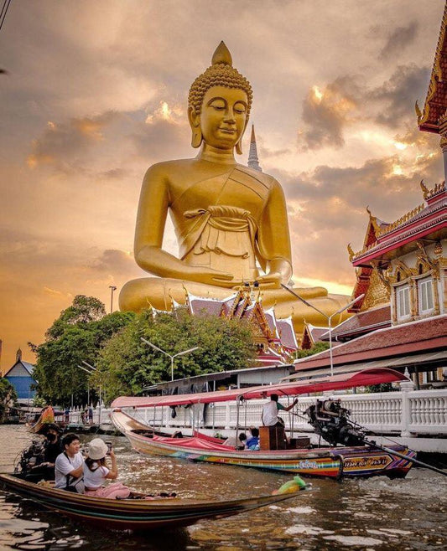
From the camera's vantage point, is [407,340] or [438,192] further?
[438,192]

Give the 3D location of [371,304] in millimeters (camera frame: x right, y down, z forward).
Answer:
(6137, 1203, 26641)

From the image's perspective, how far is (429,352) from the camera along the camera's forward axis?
14.5 metres

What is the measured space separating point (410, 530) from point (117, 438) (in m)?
22.8

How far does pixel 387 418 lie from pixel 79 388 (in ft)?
106

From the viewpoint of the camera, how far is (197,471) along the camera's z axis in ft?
45.2

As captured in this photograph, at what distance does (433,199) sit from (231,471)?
9.97 metres

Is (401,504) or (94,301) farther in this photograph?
(94,301)

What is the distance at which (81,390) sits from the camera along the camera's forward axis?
1751 inches

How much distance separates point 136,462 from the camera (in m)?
16.4

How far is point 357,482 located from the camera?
11.2 metres

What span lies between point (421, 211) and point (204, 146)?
24554 mm

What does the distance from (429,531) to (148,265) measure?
3205 cm

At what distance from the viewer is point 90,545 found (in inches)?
274

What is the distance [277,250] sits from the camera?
41688 millimetres

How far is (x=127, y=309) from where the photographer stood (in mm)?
40188

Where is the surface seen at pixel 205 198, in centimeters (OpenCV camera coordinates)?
(-114, -473, 3950)

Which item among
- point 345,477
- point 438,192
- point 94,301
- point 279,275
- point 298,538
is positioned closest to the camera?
point 298,538

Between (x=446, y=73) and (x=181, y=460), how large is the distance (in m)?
13.0

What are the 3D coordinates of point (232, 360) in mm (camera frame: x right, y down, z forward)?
(418, 3857, 29031)

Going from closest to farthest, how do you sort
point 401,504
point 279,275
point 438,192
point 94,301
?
point 401,504 → point 438,192 → point 279,275 → point 94,301

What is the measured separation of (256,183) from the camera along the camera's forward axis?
134 ft
